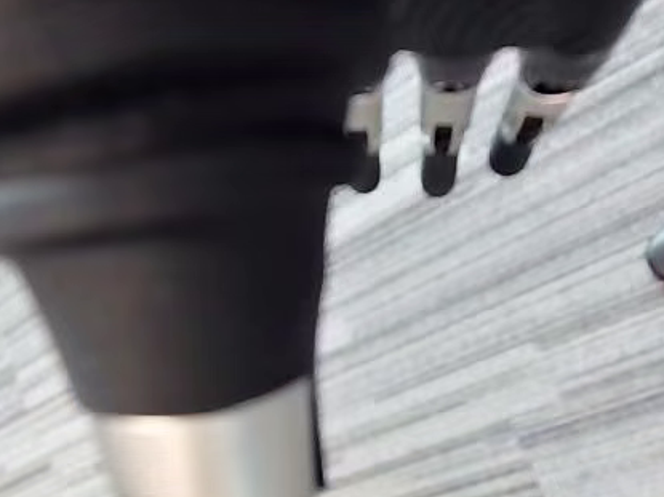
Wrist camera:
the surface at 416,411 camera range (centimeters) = 60.8
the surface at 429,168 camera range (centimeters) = 20.0
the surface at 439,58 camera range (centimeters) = 9.7
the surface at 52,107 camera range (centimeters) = 4.3
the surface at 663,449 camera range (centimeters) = 47.2
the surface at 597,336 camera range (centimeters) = 51.4
